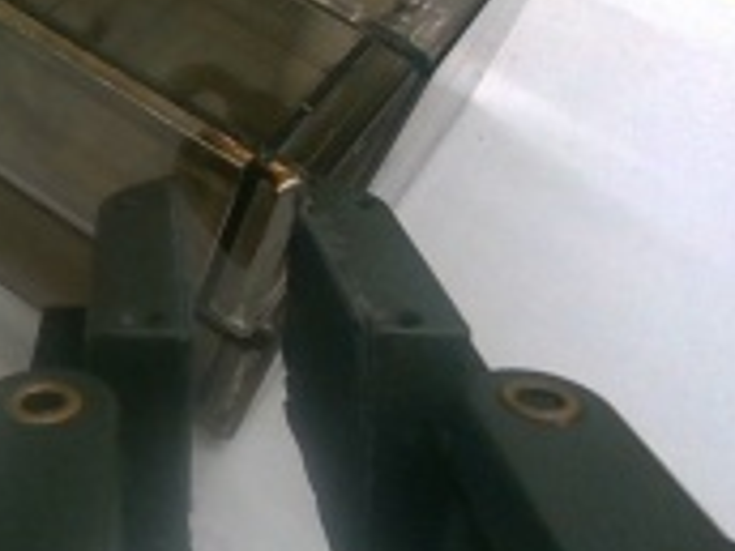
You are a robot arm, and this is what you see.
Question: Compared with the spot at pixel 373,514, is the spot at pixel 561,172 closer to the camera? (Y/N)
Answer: N

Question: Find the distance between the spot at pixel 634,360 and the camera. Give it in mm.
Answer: About 238 millimetres

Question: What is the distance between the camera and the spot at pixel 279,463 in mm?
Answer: About 191 millimetres

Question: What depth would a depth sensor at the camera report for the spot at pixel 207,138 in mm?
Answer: About 90 millimetres

